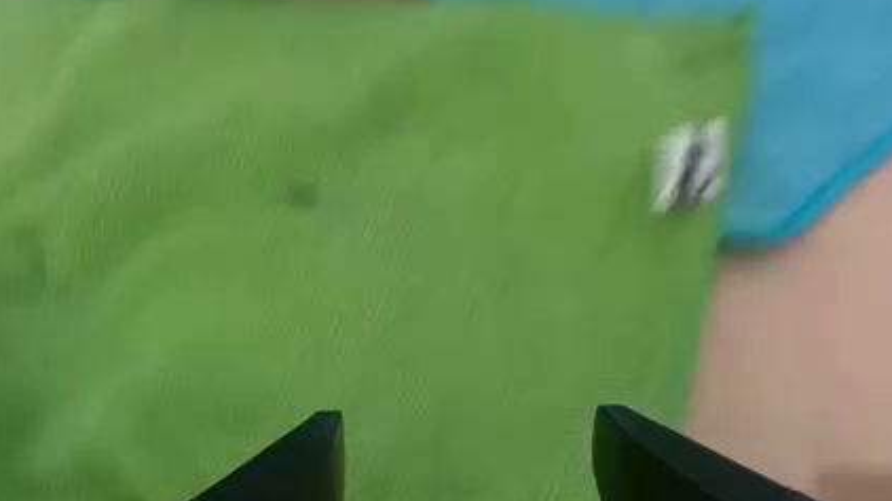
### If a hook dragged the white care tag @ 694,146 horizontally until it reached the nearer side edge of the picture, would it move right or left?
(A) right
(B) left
(A) right

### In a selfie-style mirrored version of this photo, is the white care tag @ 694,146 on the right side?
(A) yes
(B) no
(B) no

